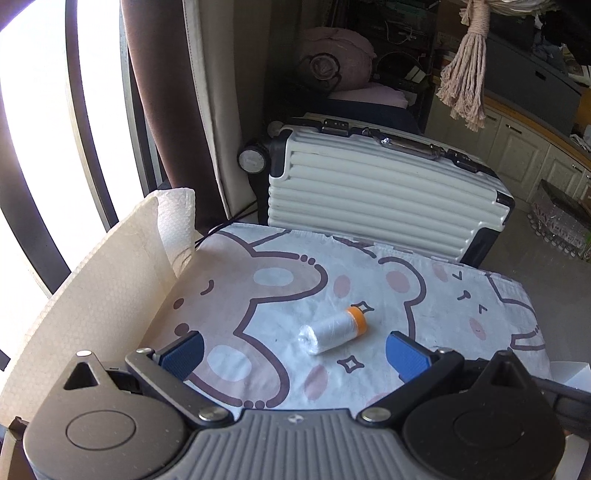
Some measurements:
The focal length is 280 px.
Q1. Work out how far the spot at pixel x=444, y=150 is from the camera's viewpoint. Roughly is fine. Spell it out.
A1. four hundred sixty-two millimetres

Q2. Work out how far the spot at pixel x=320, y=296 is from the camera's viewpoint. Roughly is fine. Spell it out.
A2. four hundred forty millimetres

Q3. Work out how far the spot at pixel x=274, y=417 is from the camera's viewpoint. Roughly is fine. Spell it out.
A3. sixty millimetres

